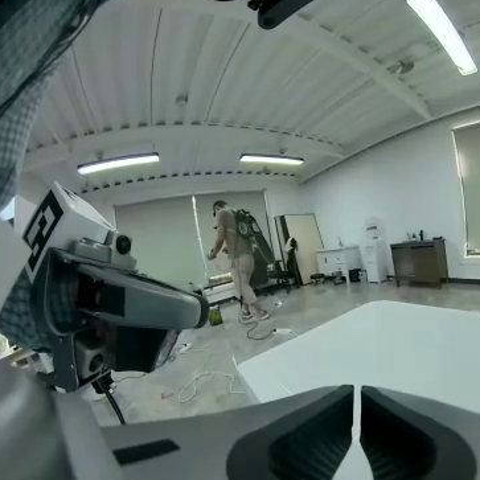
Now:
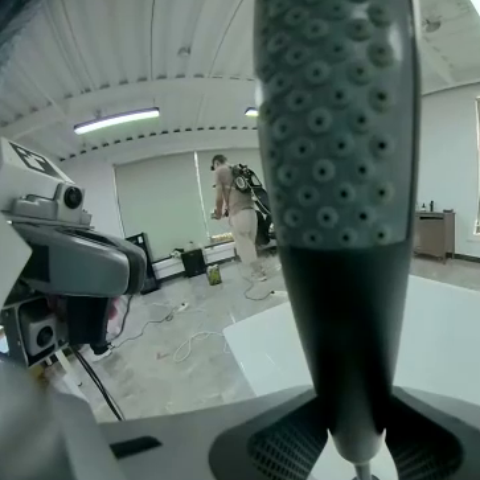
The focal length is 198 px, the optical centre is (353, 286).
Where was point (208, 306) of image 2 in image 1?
[210, 346]
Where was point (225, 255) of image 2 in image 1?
[224, 296]
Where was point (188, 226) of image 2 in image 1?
[187, 267]
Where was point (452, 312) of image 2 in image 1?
[451, 334]
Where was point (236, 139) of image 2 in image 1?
[231, 183]
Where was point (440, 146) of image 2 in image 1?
[424, 178]
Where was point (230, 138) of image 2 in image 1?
[226, 182]
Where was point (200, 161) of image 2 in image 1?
[198, 205]
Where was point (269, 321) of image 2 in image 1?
[283, 353]
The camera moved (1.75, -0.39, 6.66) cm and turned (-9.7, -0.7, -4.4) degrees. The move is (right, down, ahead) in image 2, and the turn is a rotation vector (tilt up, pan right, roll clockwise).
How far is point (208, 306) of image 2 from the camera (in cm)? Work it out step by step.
Same point in image 1: (210, 346)
Lens distortion: too large to triangulate
Depth ≈ 215.4 cm
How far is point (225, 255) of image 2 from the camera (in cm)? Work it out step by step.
Same point in image 1: (224, 296)
Lens distortion: too large to triangulate
Depth ≈ 420.2 cm
